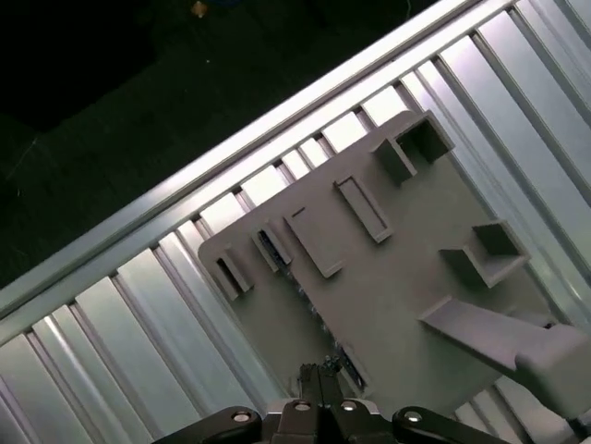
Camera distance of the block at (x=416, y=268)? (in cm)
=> Roughly 28.8 cm.
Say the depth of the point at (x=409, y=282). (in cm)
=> That's 28.7 cm.
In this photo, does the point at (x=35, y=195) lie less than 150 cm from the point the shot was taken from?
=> Yes
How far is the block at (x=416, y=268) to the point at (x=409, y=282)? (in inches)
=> approx 0.5 in
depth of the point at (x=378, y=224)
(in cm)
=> I'd say 27.9 cm.
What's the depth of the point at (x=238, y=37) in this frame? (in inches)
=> It's 44.9 in away.
